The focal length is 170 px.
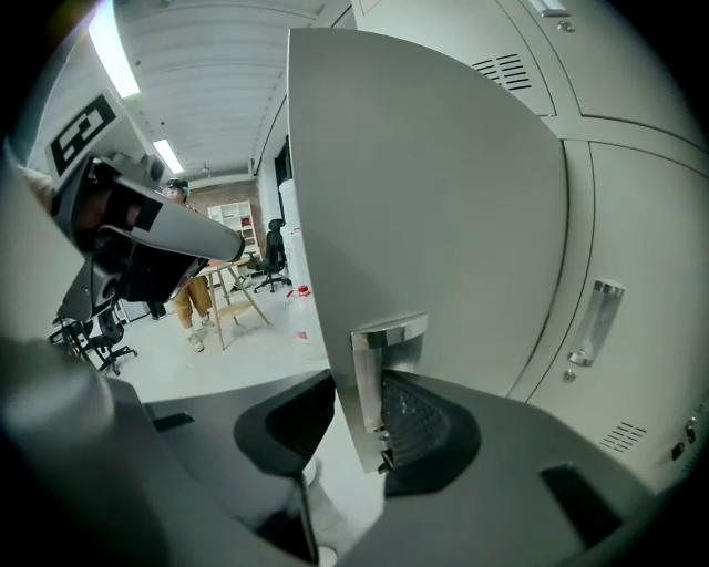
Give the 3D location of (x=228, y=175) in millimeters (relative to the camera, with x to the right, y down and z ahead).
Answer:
(-3041, -2638, 2963)

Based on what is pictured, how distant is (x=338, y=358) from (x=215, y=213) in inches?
187.40

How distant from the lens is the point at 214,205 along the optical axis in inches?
117.27

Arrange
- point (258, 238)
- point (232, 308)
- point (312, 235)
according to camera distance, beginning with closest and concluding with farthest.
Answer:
1. point (312, 235)
2. point (232, 308)
3. point (258, 238)

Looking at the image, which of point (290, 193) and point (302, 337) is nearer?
point (302, 337)

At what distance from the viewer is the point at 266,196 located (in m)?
2.99

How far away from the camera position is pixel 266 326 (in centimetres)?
166.4

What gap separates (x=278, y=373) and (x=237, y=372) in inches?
14.14

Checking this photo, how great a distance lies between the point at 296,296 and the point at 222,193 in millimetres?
4073

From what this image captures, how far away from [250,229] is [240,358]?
3.58 meters

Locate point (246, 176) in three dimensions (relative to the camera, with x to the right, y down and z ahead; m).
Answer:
(-2.683, -2.675, 3.206)

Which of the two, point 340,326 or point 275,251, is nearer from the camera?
point 340,326

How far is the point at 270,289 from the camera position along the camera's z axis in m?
2.78

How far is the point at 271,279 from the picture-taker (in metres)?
2.88

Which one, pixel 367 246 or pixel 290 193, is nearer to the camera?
pixel 367 246

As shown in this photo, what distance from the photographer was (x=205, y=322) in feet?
5.36

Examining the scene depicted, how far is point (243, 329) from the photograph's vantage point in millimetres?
1624

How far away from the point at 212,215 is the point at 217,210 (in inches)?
6.56

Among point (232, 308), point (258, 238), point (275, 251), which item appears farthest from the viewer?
point (258, 238)

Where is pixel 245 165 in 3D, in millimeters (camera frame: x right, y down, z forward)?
(-2690, -2923, 3076)

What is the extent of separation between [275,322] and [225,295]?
617mm

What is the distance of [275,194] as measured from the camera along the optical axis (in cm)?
302.8

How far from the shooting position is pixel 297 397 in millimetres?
67
